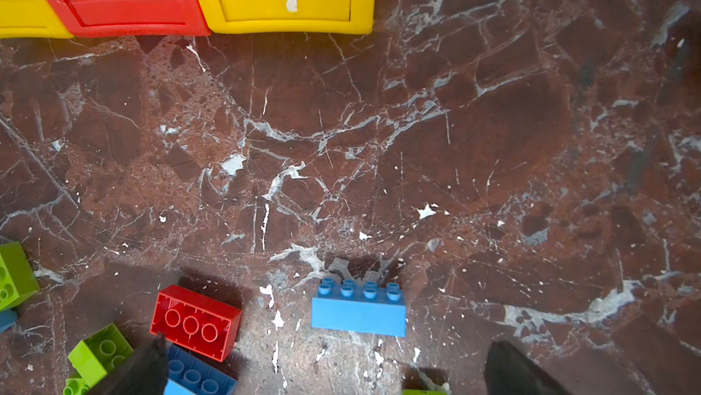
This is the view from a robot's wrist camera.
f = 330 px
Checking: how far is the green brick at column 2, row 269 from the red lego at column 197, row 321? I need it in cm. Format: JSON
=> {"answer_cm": 19.1}
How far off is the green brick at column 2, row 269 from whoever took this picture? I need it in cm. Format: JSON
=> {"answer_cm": 28.7}
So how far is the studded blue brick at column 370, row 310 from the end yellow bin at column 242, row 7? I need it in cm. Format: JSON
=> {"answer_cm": 21.3}
